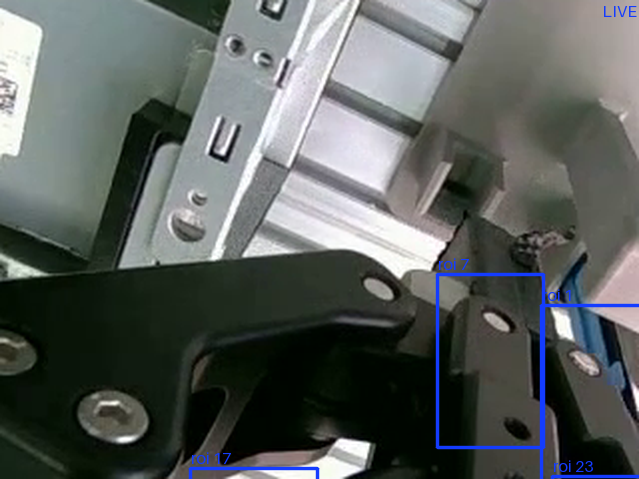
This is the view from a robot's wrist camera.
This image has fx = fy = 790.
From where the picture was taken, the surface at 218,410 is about 9.8 cm away.
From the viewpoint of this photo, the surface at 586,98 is 34.2 cm away.
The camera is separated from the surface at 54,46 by 21.3 cm.
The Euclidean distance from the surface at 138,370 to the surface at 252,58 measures 12.0 cm.
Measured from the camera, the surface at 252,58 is 19.0 cm away.
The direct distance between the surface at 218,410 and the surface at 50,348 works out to 2.4 cm.
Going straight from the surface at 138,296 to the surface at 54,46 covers 13.9 cm.
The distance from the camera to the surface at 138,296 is 9.4 cm.
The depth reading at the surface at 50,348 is 8.1 cm.
